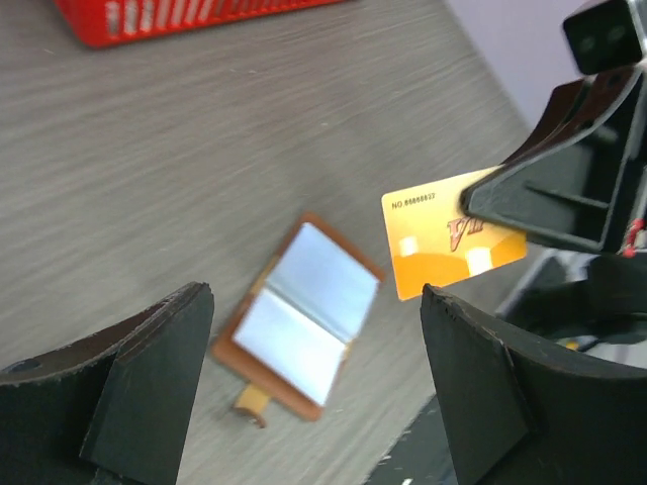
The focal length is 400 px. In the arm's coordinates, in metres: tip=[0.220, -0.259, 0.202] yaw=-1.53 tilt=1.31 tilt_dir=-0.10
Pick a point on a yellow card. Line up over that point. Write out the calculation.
Yellow card: pixel (441, 247)
Where the gripper would land: (203, 352)
Error right in the image ≈ 0.073 m
Error up in the image ≈ 0.035 m
Image right, in the arm's axes = (cos(yaw), sin(yaw)) = (cos(-1.53), sin(-1.53)) = (0.041, -0.999)
Image up, in the arm's axes = (-sin(yaw), cos(yaw)) = (0.999, 0.041)
Move = error right · image right + error up · image up = 0.073 · (0.041, -0.999) + 0.035 · (0.999, 0.041) = (0.038, -0.071) m
Target = tip + move = (0.220, -0.259) + (0.038, -0.071) = (0.258, -0.330) m
Distance to move = √(0.038² + (-0.071)²) = 0.081 m
Lined up to begin with (within 0.02 m)? 0.081 ≥ 0.02, so no
